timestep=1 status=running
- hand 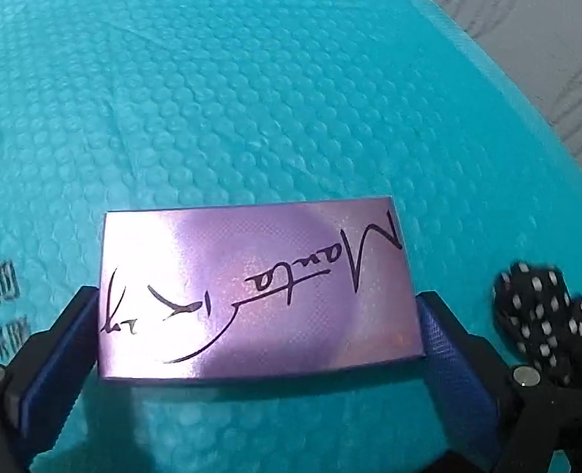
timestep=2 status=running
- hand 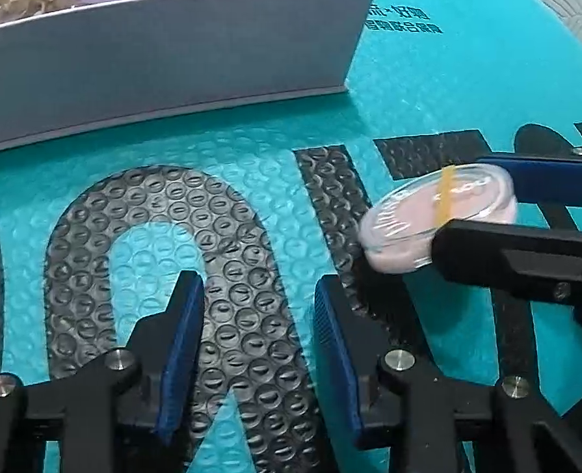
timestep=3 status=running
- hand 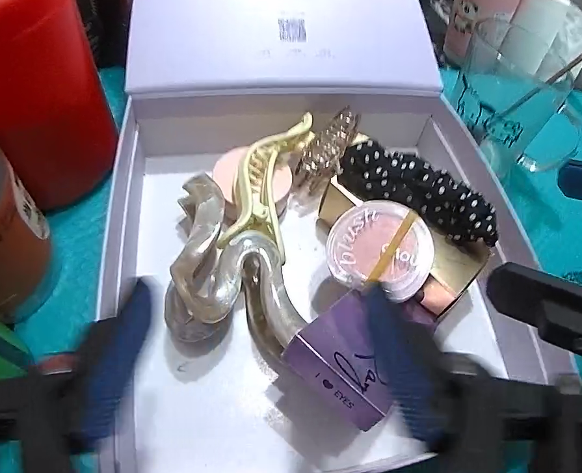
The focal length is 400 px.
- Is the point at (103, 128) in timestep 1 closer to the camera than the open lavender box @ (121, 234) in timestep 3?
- yes
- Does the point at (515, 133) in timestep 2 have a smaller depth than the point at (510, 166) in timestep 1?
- no
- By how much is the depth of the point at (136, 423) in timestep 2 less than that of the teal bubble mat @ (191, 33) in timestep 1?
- 8.9cm
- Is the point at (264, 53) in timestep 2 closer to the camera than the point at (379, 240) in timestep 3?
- yes
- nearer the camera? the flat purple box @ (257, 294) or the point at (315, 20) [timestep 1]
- the flat purple box @ (257, 294)
